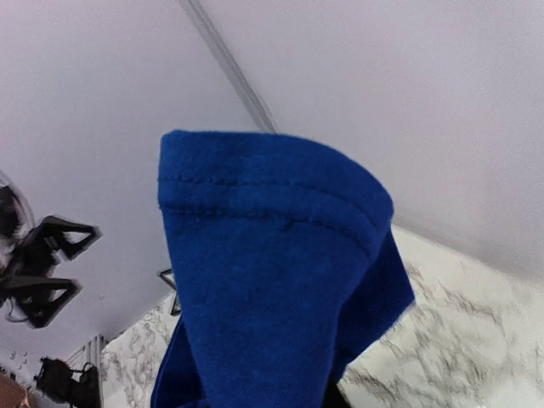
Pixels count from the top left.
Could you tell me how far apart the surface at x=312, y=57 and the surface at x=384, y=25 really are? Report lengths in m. 0.167 metres
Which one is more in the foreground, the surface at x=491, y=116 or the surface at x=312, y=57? the surface at x=491, y=116
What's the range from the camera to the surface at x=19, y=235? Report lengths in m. 0.263 metres
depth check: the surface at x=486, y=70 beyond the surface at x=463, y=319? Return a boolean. false
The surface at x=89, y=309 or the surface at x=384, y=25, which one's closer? the surface at x=384, y=25
